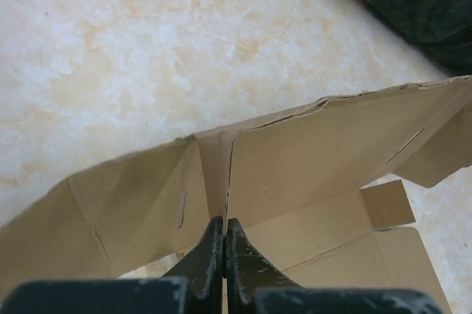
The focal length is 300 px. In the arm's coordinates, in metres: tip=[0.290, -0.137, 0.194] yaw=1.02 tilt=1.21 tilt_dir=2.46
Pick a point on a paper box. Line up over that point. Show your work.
Paper box: pixel (288, 171)
Going straight down, the gripper lands at: (175, 257)
Error right in the image ≈ 0.081 m
Error up in the image ≈ 0.069 m
Image right, in the arm's axes = (cos(yaw), sin(yaw)) = (cos(1.02), sin(1.02)) = (0.523, 0.852)
Image up, in the arm's axes = (-sin(yaw), cos(yaw)) = (-0.852, 0.523)
Move = error right × image right + error up × image up = 0.081 × (0.523, 0.852) + 0.069 × (-0.852, 0.523) = (-0.016, 0.105) m
New position = tip + move = (0.290, -0.137) + (-0.016, 0.105) = (0.274, -0.032) m
Distance to move = √((-0.016)² + 0.105²) = 0.106 m
Lined up before moving (within 0.02 m)? 0.106 ≥ 0.02, so no
